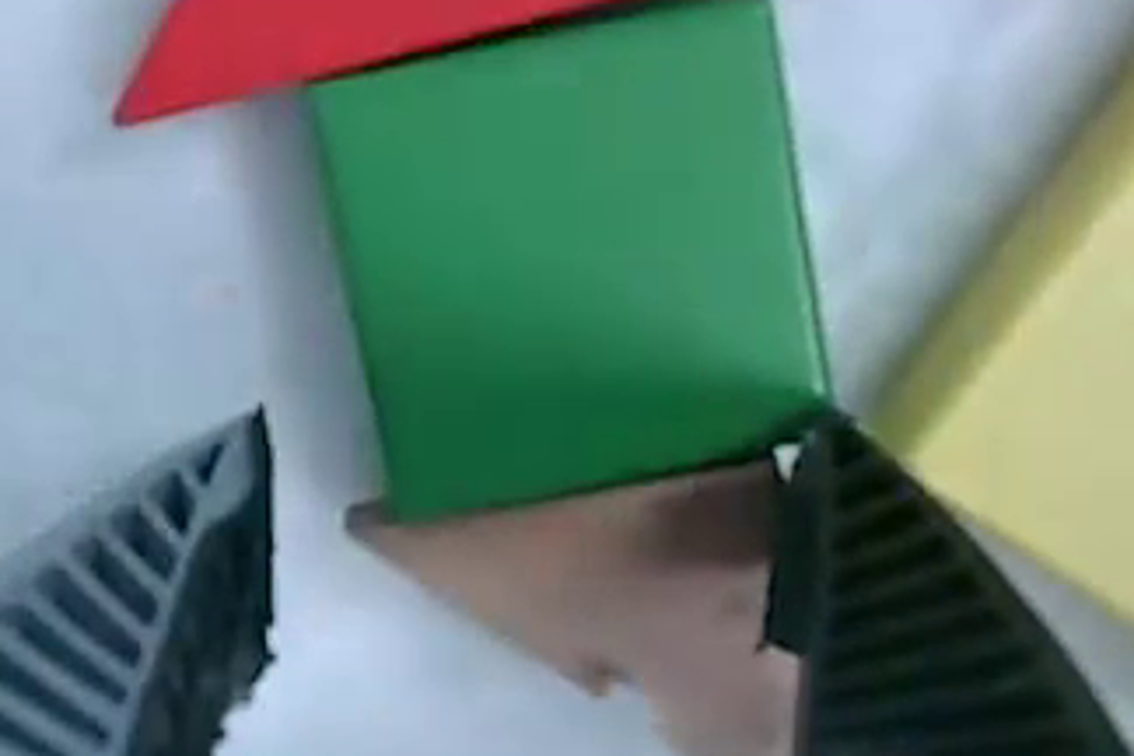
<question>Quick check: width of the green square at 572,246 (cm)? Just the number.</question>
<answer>3.4</answer>
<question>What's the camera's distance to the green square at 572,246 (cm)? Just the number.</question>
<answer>11.8</answer>
